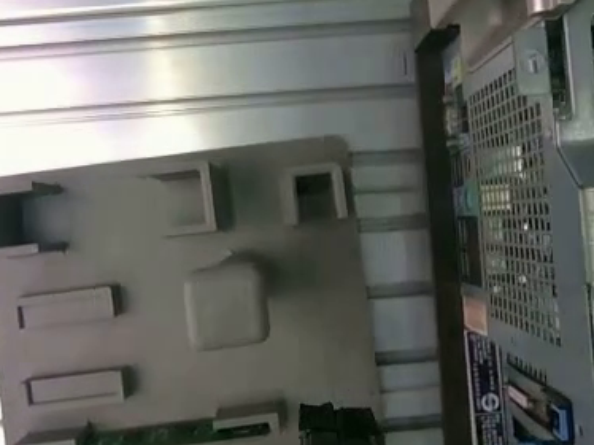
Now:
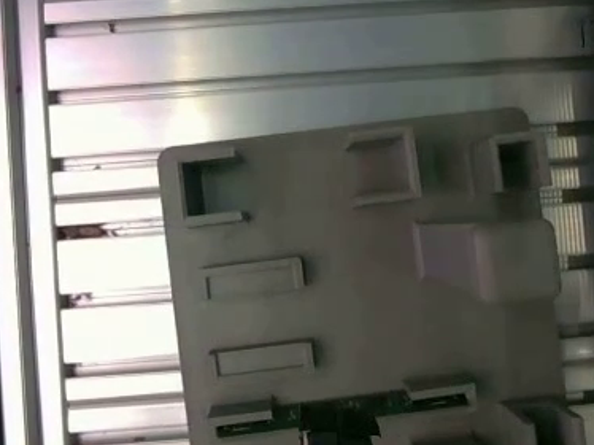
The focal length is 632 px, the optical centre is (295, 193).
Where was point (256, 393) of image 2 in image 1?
[71, 420]
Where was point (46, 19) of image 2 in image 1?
out of view
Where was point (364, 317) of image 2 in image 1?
[180, 345]
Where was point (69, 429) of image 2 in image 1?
out of view
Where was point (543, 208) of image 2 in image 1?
[364, 237]
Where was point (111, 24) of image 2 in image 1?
out of view
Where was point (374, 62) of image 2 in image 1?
[195, 92]
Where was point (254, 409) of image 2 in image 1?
[62, 437]
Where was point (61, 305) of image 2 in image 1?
out of view
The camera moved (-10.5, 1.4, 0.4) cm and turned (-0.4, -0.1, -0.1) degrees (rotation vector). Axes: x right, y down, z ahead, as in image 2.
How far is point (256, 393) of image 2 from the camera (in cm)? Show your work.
In image 1: (71, 420)
Lens distortion: small
Corrected for the turn = (71, 420) rotated by (0.4, 0.1, 0.1) degrees = (72, 415)
Disparity in x = 72 − 256 = -184 px
Pixels from centre = 72 − 295 = -223 px
Depth = (focal length × move right − pixels from centre × move ahead) / disparity = (632 × (-10.5) − (-223) × 0.4) / (-184) = (-6636 − (-89.2)) / (-184) = -6546.8 / (-184) = 35.6 cm
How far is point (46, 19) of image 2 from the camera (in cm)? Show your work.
In image 1: out of view, so can't triangulate
Estimated depth ≈ 37.0 cm
